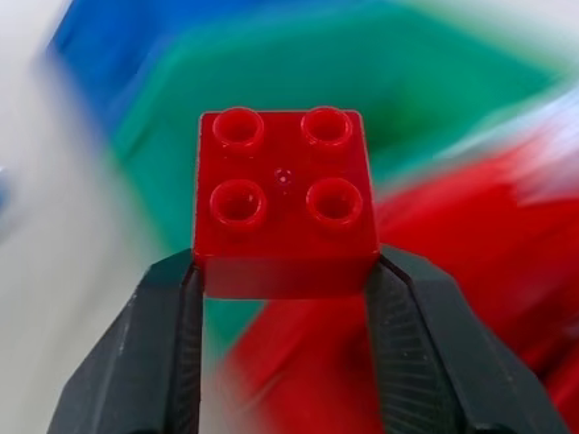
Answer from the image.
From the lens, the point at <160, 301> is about 7 cm away.
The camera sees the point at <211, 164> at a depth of 10 cm.
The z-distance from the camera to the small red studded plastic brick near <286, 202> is 9 cm.
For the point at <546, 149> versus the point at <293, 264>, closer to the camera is the point at <293, 264>.
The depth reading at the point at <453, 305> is 7 cm.
